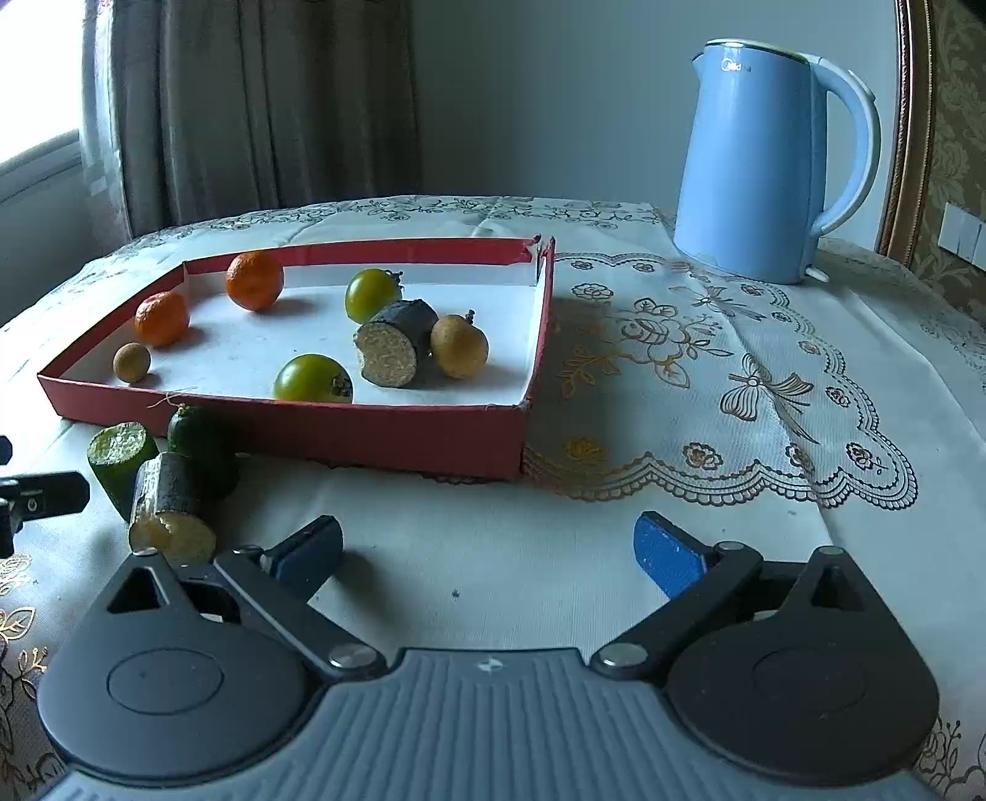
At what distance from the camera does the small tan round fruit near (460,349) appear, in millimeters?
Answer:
approximately 211 millimeters
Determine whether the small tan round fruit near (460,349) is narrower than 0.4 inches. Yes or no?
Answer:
no
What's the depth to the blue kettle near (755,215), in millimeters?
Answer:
approximately 334 millimeters
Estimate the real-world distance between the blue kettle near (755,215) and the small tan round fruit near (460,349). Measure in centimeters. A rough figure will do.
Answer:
approximately 31 centimeters
